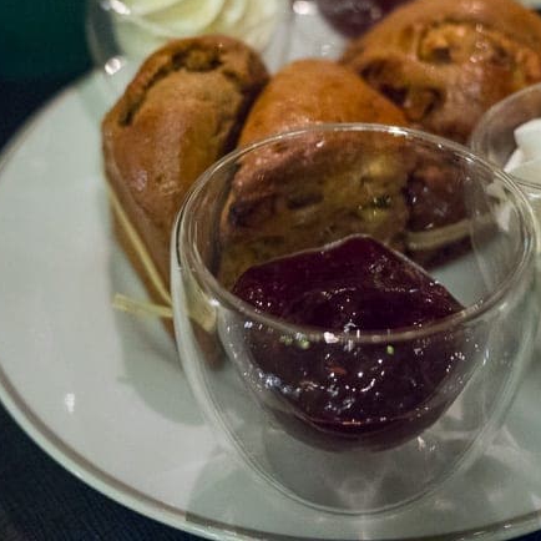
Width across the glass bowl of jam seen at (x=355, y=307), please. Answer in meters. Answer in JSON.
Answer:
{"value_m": 0.074}
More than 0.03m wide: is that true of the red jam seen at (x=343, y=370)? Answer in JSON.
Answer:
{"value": true}
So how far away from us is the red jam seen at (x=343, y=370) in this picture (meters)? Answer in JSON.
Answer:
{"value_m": 0.222}
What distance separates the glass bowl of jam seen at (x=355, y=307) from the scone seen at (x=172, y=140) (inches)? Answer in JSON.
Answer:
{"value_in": 2.6}
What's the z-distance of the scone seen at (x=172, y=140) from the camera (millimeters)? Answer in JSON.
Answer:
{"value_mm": 275}
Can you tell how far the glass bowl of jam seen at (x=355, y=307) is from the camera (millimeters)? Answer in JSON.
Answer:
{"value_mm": 240}
